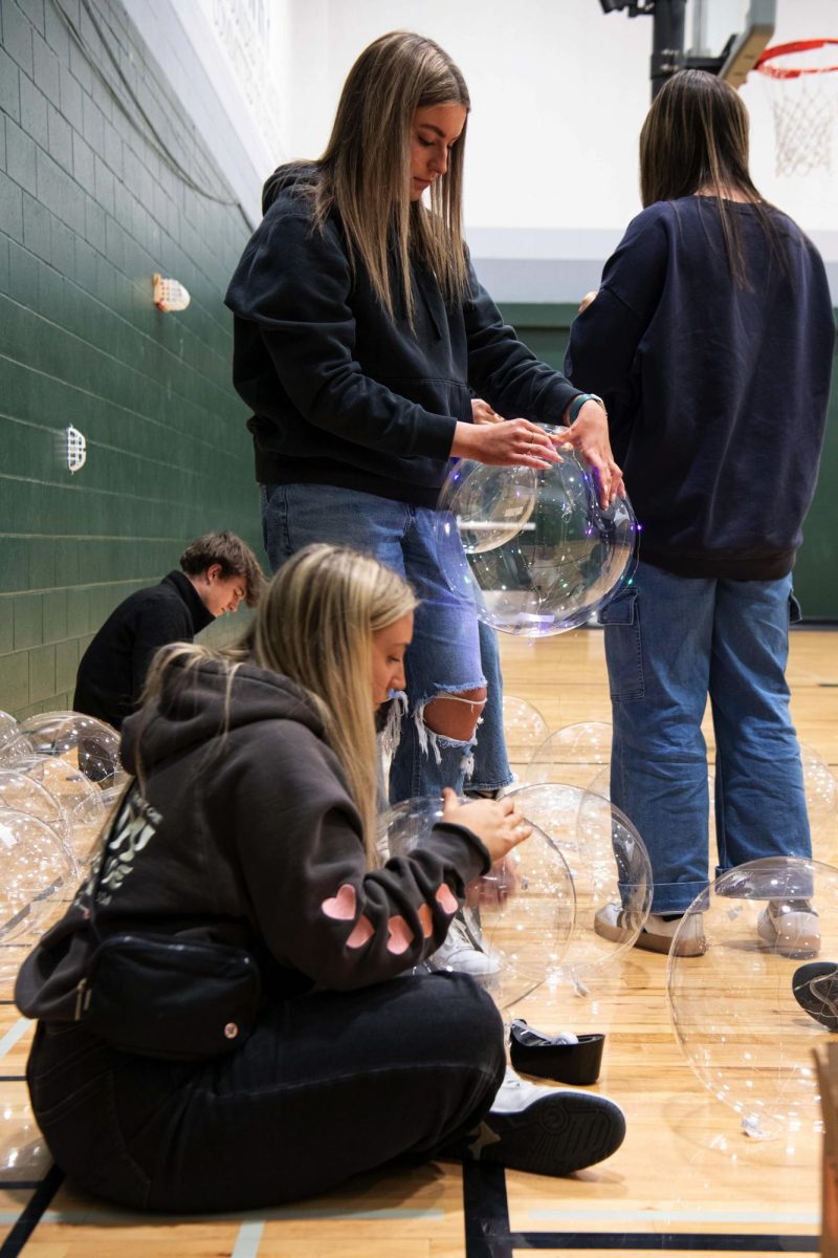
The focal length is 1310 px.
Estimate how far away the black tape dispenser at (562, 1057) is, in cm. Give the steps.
Opposite edges: (509, 1045), (602, 1061)
Real size ≈ 13.7 cm
Apparent size = √((602 − 509)² + (1061 − 1045)²) = 94 px
Depth = focal length × real size / apparent size = 1310 × 13.7 / 94 = 190.9 cm
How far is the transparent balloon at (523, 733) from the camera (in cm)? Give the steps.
Opposite edges: (508, 695), (515, 771)
Real size ≈ 24.1 cm
Apparent size = √((515 − 508)² + (771 − 695)²) = 76 px
Depth = focal length × real size / apparent size = 1310 × 24.1 / 76 = 415.4 cm
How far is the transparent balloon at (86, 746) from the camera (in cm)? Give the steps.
Opposite edges: (21, 725), (123, 782)
Real size ≈ 30.3 cm
Apparent size = √((123 − 21)² + (782 − 725)²) = 117 px
Depth = focal length × real size / apparent size = 1310 × 30.3 / 117 = 339.3 cm
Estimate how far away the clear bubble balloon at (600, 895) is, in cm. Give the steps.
Opposite edges: (524, 785), (584, 991)
Real size ≈ 36.3 cm
Apparent size = √((584 − 524)² + (991 − 785)²) = 215 px
Depth = focal length × real size / apparent size = 1310 × 36.3 / 215 = 221.2 cm
